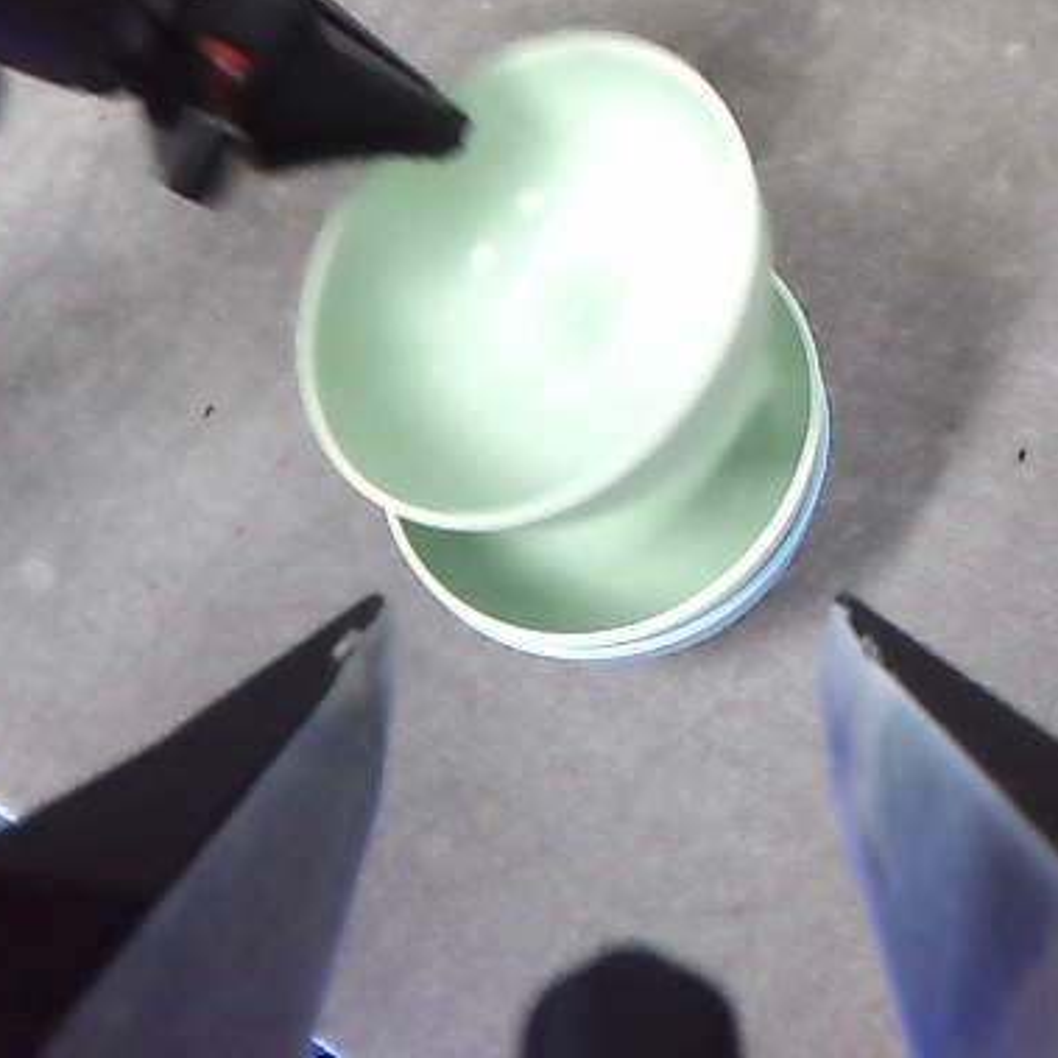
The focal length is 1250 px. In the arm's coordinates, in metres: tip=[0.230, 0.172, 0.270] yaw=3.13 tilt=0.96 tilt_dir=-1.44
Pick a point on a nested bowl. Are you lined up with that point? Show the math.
Nested bowl: at (618, 570)
Where the gripper would land, going straight down: (796, 983)
Error right in the image ≈ -0.042 m
Error up in the image ≈ 0.109 m
Image right, in the arm's axes = (cos(yaw), sin(yaw)) = (cos(3.13), sin(3.13)) = (-1.000, 0.012)
Image up, in the arm's axes = (-sin(yaw), cos(yaw)) = (-0.012, -1.000)
Move = error right × image right + error up × image up = -0.042 × (-1.000, 0.012) + 0.109 × (-0.012, -1.000) = (0.041, -0.110) m
Goal = tip + move = (0.230, 0.172) + (0.041, -0.110) = (0.271, 0.062) m
Distance to move = √(0.041² + (-0.110)²) = 0.117 m
Lined up (within 0.02 m)? 0.117 ≥ 0.02, so no
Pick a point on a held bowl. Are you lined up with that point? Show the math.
Held bowl: at (537, 277)
Where the gripper would land, going straight down: (796, 983)
Error right in the image ≈ -0.054 m
Error up in the image ≈ 0.176 m
Image right, in the arm's axes = (cos(yaw), sin(yaw)) = (cos(3.13), sin(3.13)) = (-1.000, 0.012)
Image up, in the arm's axes = (-sin(yaw), cos(yaw)) = (-0.012, -1.000)
Move = error right × image right + error up × image up = -0.054 × (-1.000, 0.012) + 0.176 × (-0.012, -1.000) = (0.052, -0.177) m
Goal = tip + move = (0.230, 0.172) + (0.052, -0.177) = (0.282, -0.005) m
Distance to move = √(0.052² + (-0.177)²) = 0.184 m
Lined up (within 0.02 m)? 0.184 ≥ 0.02, so no
